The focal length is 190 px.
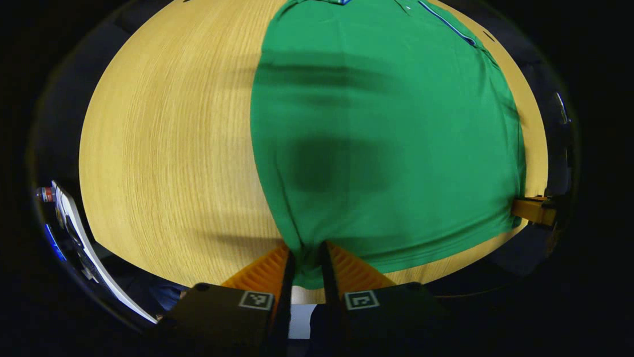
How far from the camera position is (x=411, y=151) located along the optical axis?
0.13 meters

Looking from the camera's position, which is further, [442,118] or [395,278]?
[395,278]

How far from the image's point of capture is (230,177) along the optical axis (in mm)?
129

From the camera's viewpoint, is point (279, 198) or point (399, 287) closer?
point (399, 287)

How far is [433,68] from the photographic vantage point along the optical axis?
0.12m

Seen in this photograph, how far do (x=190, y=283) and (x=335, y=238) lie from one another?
173 mm

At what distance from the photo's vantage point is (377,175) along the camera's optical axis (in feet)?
0.44

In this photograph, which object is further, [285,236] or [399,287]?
[285,236]

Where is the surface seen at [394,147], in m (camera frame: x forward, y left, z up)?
(0.133, -0.061, 0.027)

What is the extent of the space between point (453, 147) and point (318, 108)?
5.23 inches

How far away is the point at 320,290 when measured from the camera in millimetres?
151

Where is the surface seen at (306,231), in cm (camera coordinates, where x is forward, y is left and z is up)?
(13.6, 0.8, -4.6)

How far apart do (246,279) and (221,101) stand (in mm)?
148

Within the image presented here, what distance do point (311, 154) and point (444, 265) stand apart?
0.21m

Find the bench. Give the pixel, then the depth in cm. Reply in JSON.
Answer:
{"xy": [176, 134], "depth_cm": 12.2}

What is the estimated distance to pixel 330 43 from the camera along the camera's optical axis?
4.53 inches

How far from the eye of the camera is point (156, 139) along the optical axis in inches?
4.71

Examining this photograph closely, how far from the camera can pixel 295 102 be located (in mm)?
123
